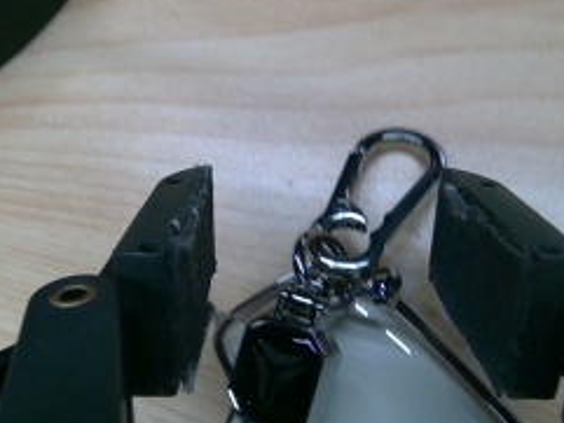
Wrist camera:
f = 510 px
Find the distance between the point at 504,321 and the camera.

75 mm

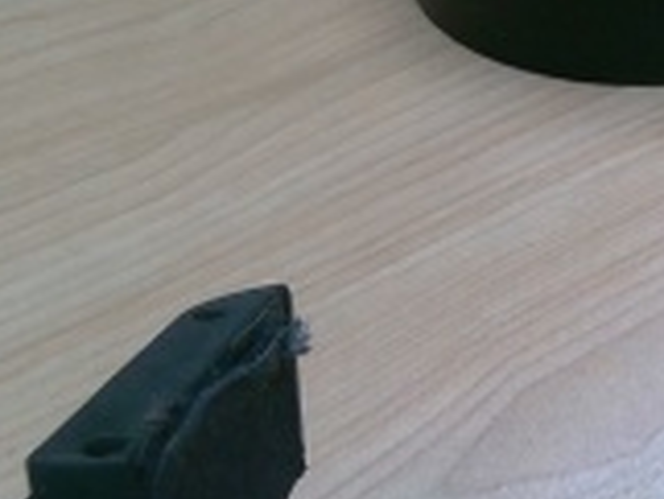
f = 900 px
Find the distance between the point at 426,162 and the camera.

214 mm

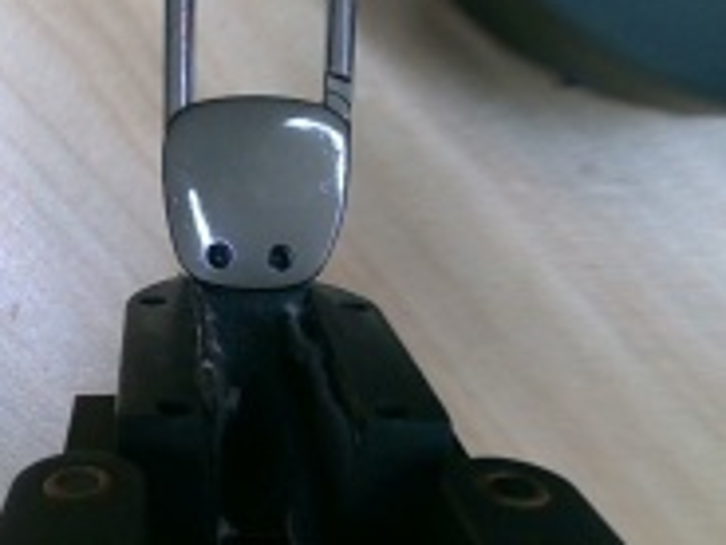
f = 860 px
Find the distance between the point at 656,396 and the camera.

170 mm

